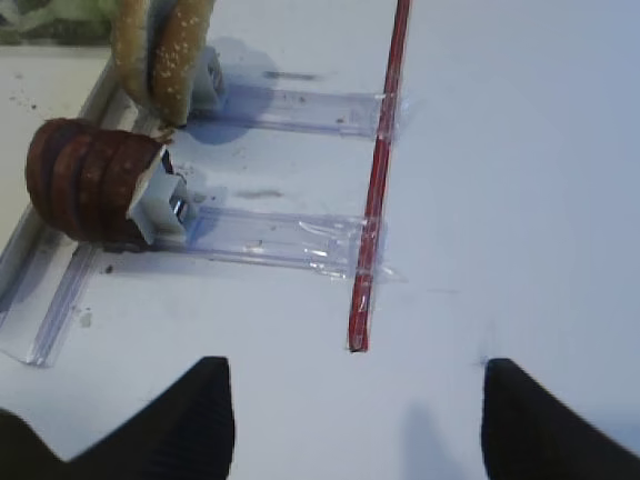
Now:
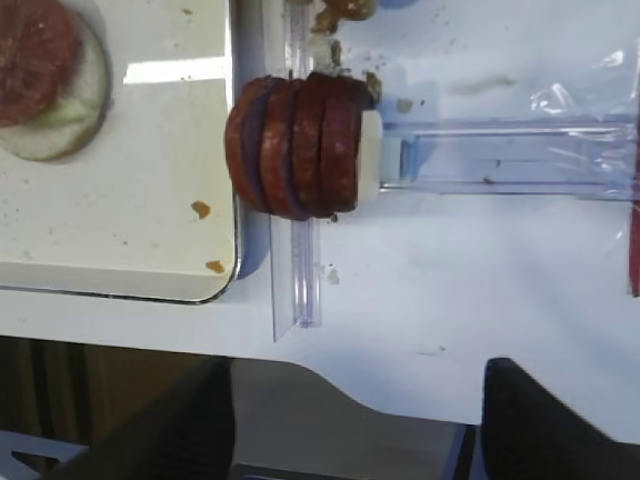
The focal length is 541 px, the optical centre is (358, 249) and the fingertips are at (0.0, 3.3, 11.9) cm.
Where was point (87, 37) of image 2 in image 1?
out of view
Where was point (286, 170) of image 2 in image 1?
[76, 167]
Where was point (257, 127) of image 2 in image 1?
[66, 136]
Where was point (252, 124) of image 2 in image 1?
[63, 133]
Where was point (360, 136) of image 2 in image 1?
[149, 166]
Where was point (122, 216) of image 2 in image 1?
out of view
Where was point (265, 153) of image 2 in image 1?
[64, 151]
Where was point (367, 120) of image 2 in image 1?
[158, 161]
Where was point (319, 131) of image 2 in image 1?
[115, 151]
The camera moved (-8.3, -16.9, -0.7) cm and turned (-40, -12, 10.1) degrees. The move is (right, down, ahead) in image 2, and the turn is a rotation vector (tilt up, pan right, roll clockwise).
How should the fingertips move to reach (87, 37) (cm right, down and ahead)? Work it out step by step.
In image 1: out of view, so can't triangulate
Depth by eye: about 29.3 cm
Right of the camera: about -14.5 cm
Down from the camera: about -11.4 cm
Offset = (right, down, depth) - fingertips = (-14.5, -11.4, 29.3) - (0.0, 3.3, 11.9) = (-14.5, -14.7, 17.4) cm
Would the fingertips close on that exact spot? no
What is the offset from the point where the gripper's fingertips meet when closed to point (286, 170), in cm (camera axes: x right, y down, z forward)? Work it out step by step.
In image 1: (76, 167)
Lens distortion: small
Without the rotation = (76, 167) rotated by (40, 12, -10.1) degrees = (78, -248)
Parallax in y = -248 - 170 = -418 px
Pixels from centre = -248 - 249 = -497 px
Depth = (focal length * move down - pixels from centre * move ahead) / parallax = (541 * (-16.9) - (-497) * (-0.7)) / (-418) = (-9142.9 - 347.9) / (-418) = -9490.8 / (-418) = 22.7 cm
Right of the camera = (x - centre x) * depth / focal length = (286 - 358) * 22.7 / 541 = -3.0 cm
Down from the camera = (y - centre y) * depth / focal length = (170 - 249) * 22.7 / 541 = -3.3 cm
Offset = (right, down, depth) - fingertips = (-3.0, -3.3, 22.7) - (0.0, 3.3, 11.9) = (-3.0, -6.6, 10.8) cm
Would the fingertips close on that exact spot? no
